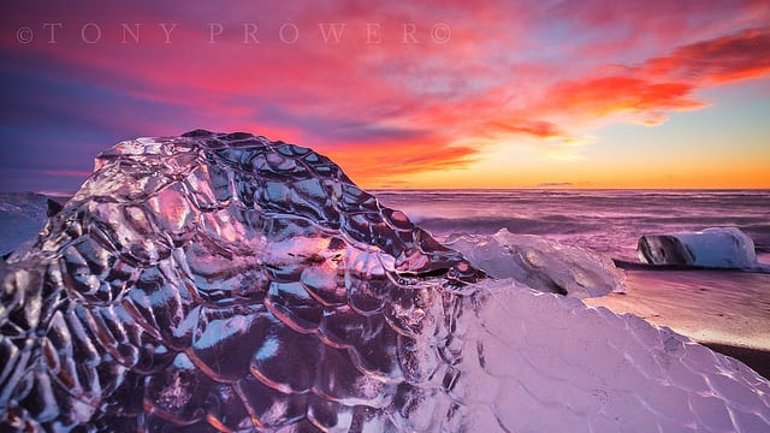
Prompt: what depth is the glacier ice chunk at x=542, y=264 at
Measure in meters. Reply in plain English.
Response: The depth at the glacier ice chunk at x=542, y=264 is 2.53 meters.

